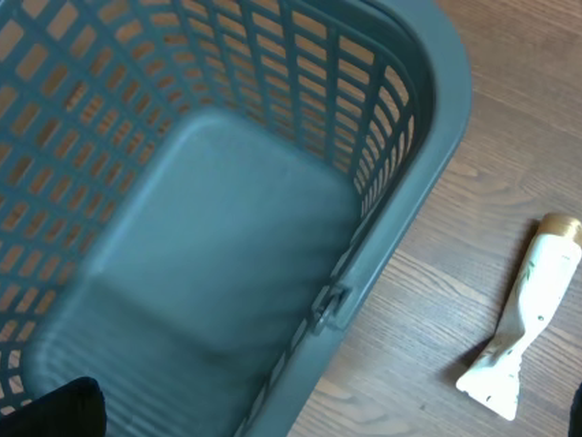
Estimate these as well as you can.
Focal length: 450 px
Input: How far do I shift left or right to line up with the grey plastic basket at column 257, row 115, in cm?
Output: 8.0 centimeters to the left.
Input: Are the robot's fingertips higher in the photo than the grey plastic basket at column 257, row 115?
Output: No.
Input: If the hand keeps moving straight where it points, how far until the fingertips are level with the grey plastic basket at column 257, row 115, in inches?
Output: ~16.4 inches.
